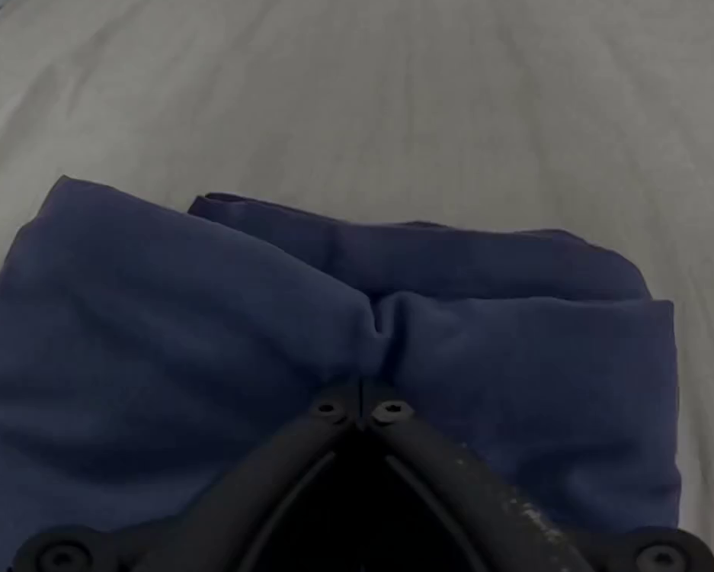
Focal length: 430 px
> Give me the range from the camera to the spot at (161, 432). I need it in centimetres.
About 10.8 cm from the camera.
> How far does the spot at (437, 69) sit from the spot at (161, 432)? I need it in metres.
Just about 0.205 m.
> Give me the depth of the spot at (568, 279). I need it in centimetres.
Around 12.1 cm.
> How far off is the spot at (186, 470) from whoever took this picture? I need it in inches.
Estimated at 4.2 in.
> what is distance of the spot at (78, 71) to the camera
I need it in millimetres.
I'd estimate 274 mm.
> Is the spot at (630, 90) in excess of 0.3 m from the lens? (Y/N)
N.
